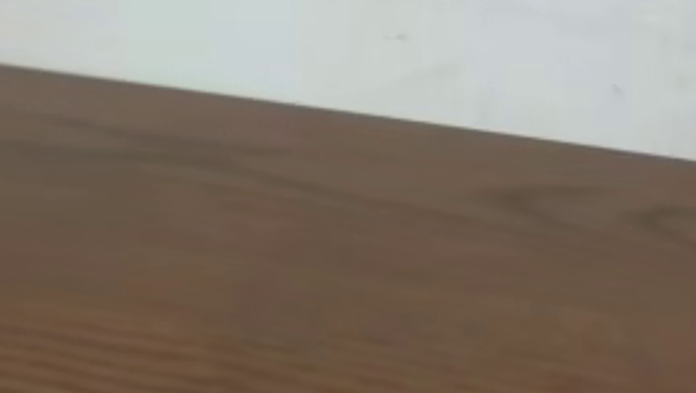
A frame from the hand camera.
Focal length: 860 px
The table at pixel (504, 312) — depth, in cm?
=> 42.1 centimeters
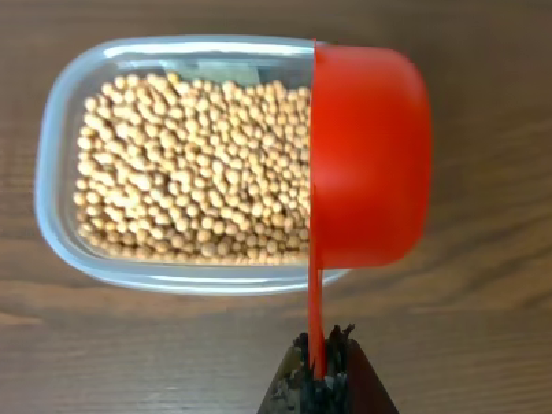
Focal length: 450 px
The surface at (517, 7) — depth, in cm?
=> 28.8 centimeters
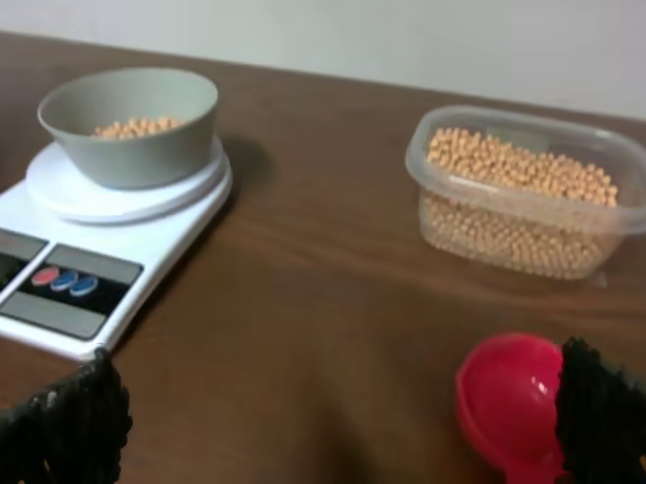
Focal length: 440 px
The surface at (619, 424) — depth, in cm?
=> 6.9 centimeters
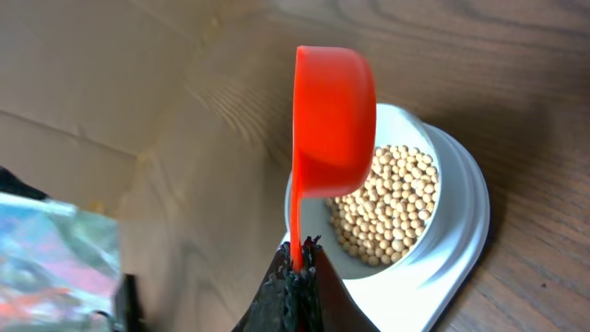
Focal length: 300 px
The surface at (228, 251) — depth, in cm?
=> 41.9 centimeters
